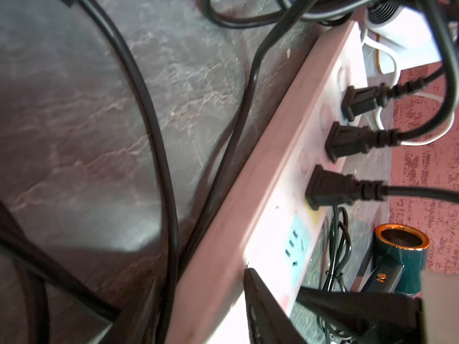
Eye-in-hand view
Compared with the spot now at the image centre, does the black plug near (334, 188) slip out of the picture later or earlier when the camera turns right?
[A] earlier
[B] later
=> B
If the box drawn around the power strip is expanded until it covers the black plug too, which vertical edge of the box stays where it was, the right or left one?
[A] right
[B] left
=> B
